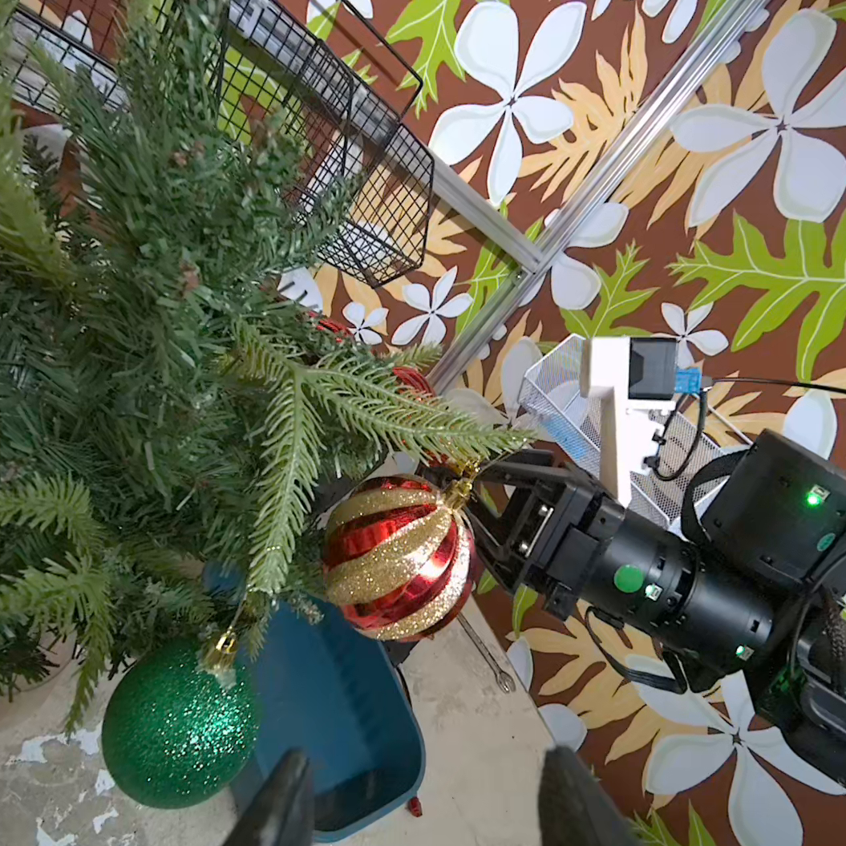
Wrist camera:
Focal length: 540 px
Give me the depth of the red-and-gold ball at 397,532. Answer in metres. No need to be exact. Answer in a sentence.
The distance from the camera to the red-and-gold ball at 397,532 comes out to 0.23 m.

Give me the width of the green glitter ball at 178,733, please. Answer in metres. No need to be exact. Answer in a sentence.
The span of the green glitter ball at 178,733 from edge to edge is 0.05 m.

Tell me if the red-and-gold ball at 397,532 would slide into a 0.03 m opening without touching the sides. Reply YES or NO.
NO

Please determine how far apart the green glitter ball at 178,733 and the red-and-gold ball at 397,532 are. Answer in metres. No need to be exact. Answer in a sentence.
The red-and-gold ball at 397,532 lies at a distance from the green glitter ball at 178,733 of about 0.11 m.

